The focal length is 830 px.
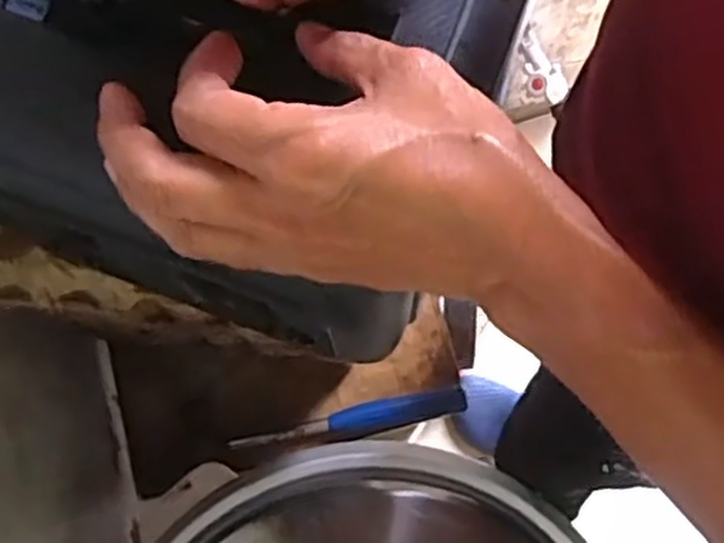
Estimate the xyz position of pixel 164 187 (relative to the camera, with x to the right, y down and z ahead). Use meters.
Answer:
(-0.066, -0.028, 0.282)

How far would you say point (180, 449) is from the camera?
2.853 ft

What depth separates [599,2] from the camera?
113.2cm

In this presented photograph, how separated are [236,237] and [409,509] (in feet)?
1.31

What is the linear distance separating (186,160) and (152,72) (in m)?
0.08

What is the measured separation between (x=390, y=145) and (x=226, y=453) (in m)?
0.66

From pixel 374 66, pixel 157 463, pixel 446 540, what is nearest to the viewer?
pixel 374 66

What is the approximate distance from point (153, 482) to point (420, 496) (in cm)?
35.1

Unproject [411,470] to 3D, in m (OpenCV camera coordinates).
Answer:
(0.039, 0.154, 0.639)

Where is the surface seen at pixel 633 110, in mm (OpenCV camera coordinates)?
(118, -70, 355)

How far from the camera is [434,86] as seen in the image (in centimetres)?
28.8

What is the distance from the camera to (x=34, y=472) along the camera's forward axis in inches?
28.54

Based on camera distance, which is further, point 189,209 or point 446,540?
point 446,540

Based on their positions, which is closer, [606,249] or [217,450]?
[606,249]

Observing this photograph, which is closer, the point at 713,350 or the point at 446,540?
the point at 713,350

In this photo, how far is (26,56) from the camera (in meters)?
0.34

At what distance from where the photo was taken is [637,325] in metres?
0.27

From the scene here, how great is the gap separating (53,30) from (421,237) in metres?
0.18

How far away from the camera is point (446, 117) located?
28.0 centimetres

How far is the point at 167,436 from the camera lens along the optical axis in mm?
874

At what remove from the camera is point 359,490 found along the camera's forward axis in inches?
24.91

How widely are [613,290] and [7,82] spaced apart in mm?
248

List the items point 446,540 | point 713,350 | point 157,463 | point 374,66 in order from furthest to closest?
1. point 157,463
2. point 446,540
3. point 374,66
4. point 713,350
